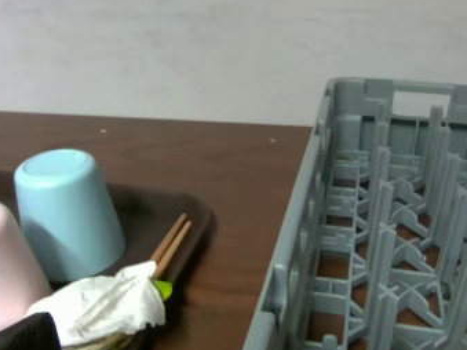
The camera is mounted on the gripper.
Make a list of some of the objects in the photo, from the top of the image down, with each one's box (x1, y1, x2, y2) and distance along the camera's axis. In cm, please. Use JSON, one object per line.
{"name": "light blue cup", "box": [14, 149, 125, 282], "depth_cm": 31.5}
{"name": "crumpled white plastic wrapper", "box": [28, 260, 165, 349], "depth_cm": 26.7}

